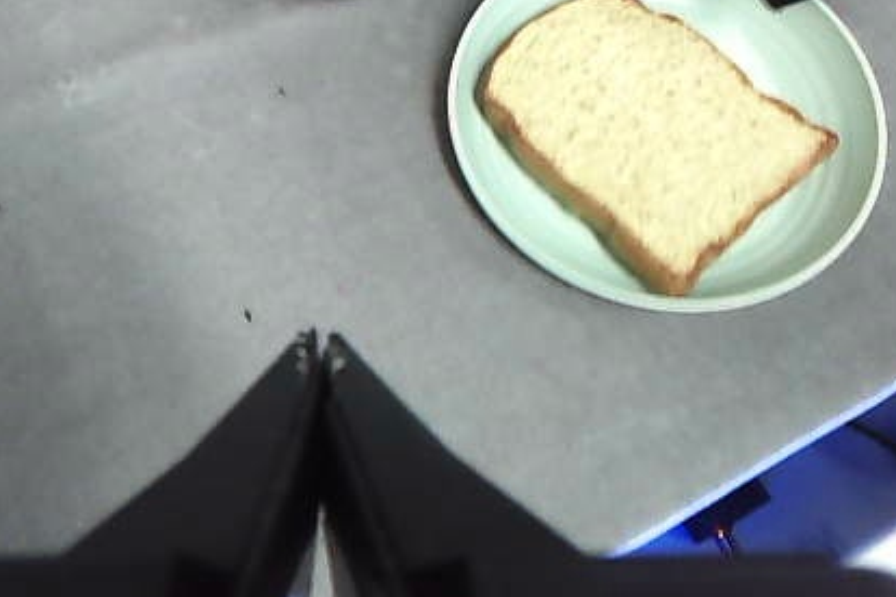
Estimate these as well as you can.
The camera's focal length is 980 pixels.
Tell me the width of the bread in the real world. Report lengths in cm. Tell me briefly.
Close to 14.2 cm.

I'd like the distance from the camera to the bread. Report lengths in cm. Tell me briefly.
I'd say 48.6 cm.

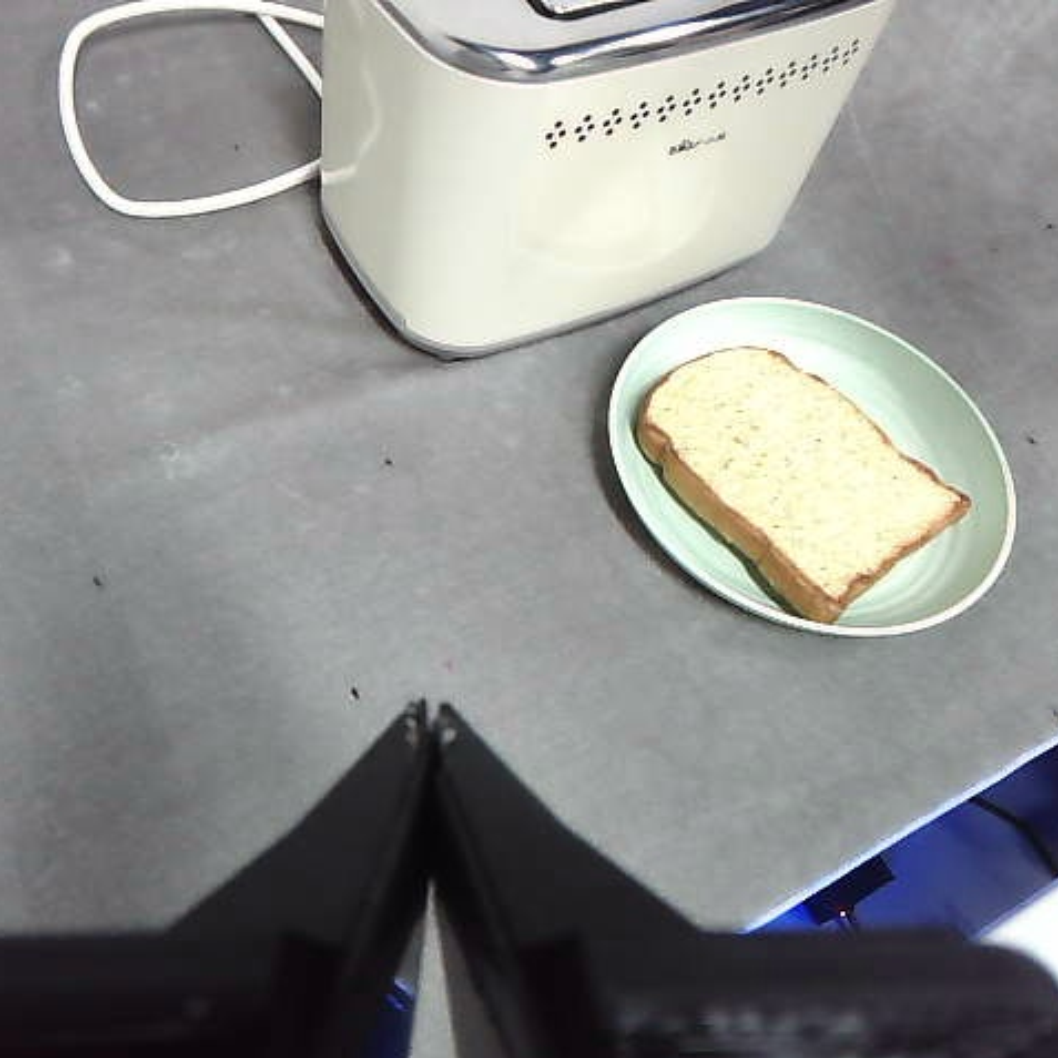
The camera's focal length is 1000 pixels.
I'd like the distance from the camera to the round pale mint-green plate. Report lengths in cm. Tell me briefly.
I'd say 54.6 cm.

